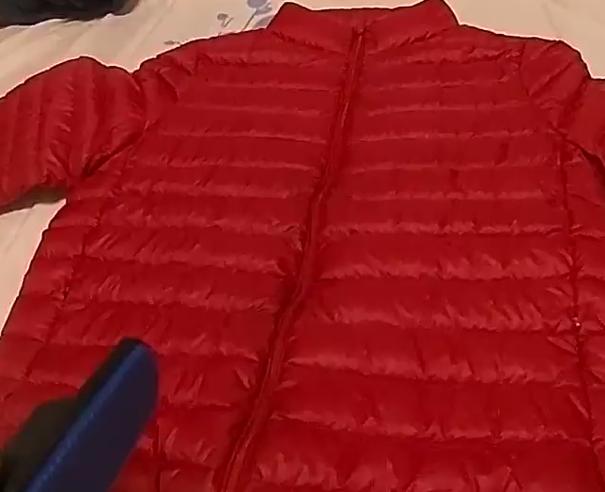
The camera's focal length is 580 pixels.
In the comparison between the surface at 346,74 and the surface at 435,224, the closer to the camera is the surface at 435,224.
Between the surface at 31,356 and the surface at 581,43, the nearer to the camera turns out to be the surface at 31,356.
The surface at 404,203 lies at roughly 38.7 cm from the camera.
